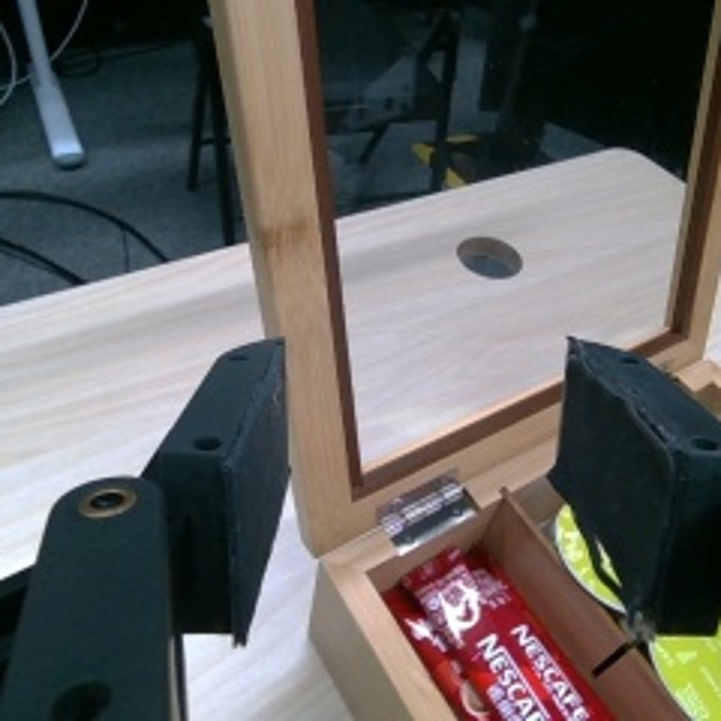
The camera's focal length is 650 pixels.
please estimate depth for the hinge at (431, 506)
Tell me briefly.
Roughly 254 mm.

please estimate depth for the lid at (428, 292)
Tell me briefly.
Roughly 228 mm.

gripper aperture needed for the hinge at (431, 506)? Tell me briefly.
18 mm, roughly.

